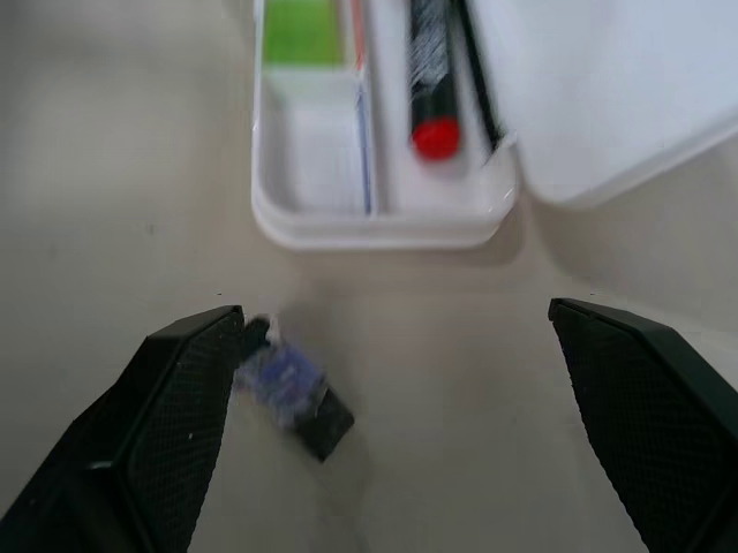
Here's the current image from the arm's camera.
**How far is the bright red cap from me, looking through this camera?**
By my estimate, the bright red cap is 13.6 centimeters from the camera.

**Width across the bright red cap, please.**
To grasp the bright red cap, the gripper must open about 1.3 centimeters.

